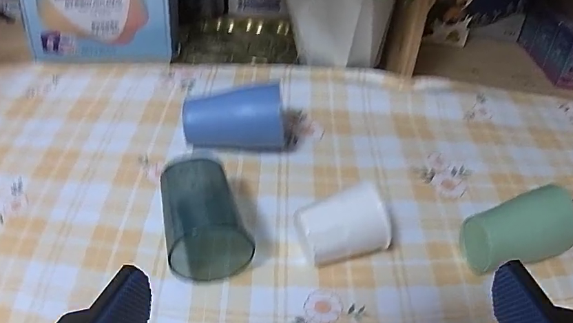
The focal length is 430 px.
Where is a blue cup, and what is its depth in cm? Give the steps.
Position in the image: (246, 116)
Edges: (184, 129), (283, 115)
Apparent span = sqrt((283 - 184)^2 + (129 - 115)^2) = 100 px
True span ≈ 10.7 cm
Distance from the camera = focal length * true span / apparent span = 430 * 10.7 / 100 = 46.0 cm
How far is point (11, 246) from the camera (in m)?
0.326
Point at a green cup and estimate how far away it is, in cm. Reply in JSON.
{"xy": [534, 226], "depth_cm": 34.9}
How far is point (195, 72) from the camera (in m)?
0.589
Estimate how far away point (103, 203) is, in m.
0.386
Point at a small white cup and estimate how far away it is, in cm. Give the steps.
Position in the image: (346, 226)
Edges: (299, 237), (388, 212)
Apparent span = sqrt((388 - 299)^2 + (237 - 212)^2) = 92 px
True span ≈ 7.6 cm
Distance from the camera = focal length * true span / apparent span = 430 * 7.6 / 92 = 35.5 cm
